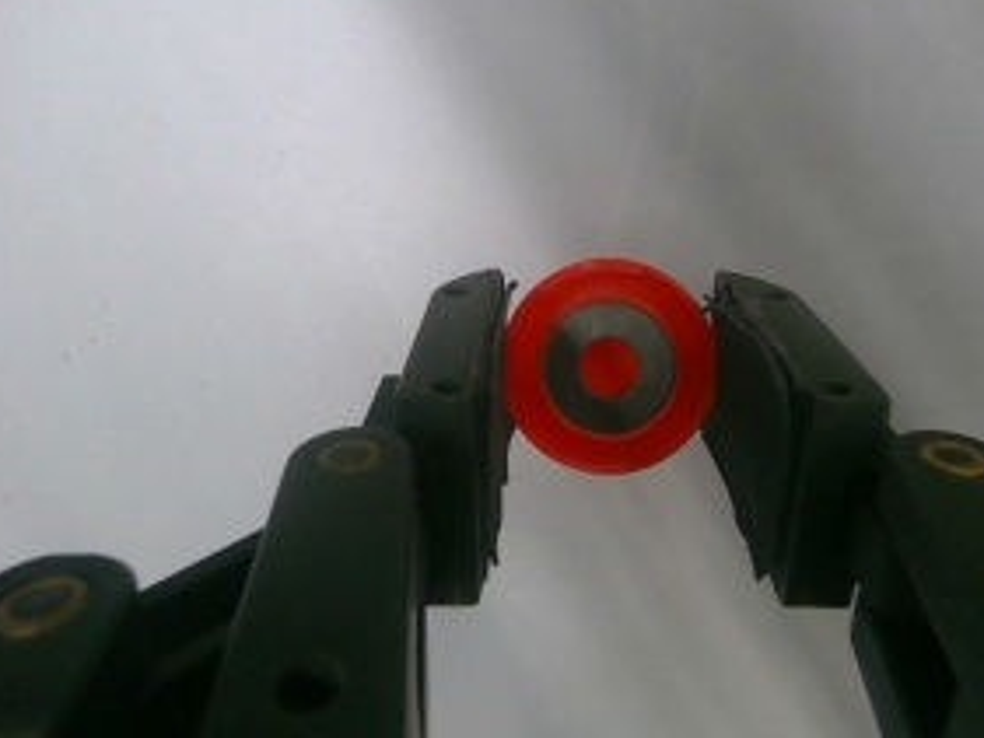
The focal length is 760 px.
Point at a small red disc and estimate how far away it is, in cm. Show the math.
Position in the image: (607, 341)
Opposite edges: (609, 260), (609, 473)
Size in the image = 473 − 260 = 213 px
Actual size ≈ 2.6 cm
Depth = focal length × actual size ÷ size in the image = 760 × 2.6 ÷ 213 = 9.3 cm
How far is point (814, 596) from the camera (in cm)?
8.1
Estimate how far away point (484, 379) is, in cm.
8.4
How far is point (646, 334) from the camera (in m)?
0.088
